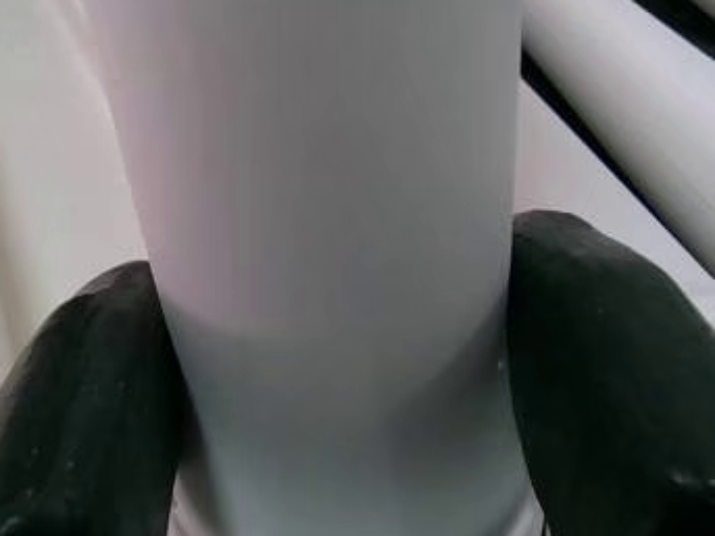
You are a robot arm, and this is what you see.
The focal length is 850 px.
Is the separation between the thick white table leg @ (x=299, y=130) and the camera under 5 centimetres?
no
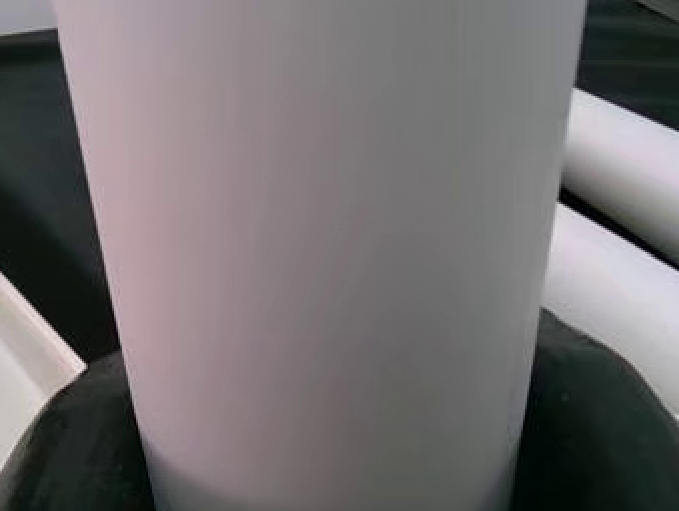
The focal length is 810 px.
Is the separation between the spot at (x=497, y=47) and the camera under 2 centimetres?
no
